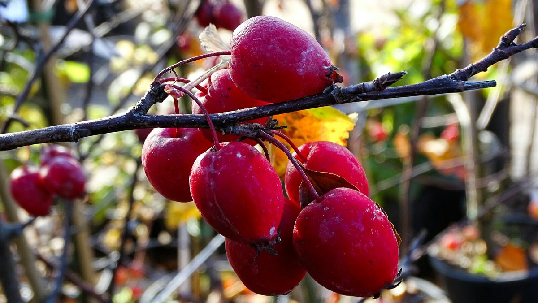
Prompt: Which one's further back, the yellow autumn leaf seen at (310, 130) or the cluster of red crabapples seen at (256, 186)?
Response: the yellow autumn leaf

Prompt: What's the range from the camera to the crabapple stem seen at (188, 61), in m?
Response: 0.197 m

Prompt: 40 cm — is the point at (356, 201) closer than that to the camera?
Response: yes

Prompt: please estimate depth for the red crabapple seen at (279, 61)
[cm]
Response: 18.8 cm

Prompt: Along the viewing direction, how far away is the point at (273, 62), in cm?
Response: 18.8 cm

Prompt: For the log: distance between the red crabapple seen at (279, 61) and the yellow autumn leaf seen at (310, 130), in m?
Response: 0.058 m

